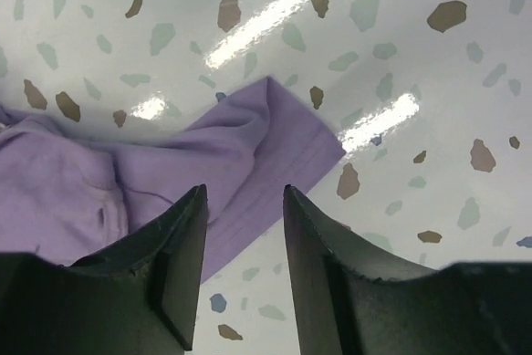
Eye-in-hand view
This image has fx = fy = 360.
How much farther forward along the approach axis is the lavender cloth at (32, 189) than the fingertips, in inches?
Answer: Close to 2 inches.
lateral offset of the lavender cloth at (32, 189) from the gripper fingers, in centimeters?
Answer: Something like 14 centimeters left.
